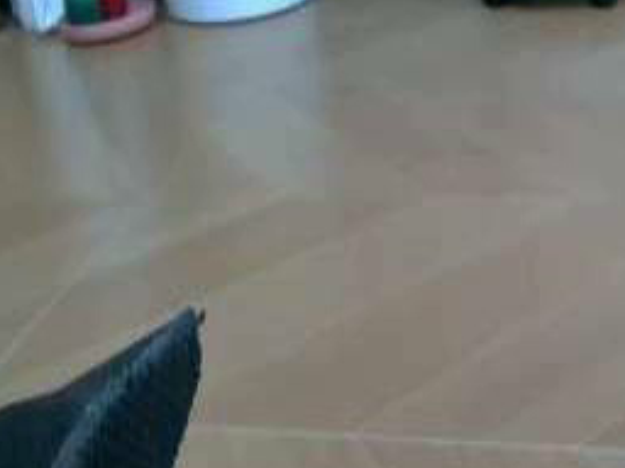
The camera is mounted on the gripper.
distance from camera to the floor at <487, 352> (m): 0.7
depth order the point at <489, 35> vs the point at <623, 357> - farther: point at <489, 35>
the point at <360, 49>/the point at <618, 62> closer to camera: point at <618, 62>
farther one between the point at <284, 269> and the point at <162, 198>: point at <162, 198>
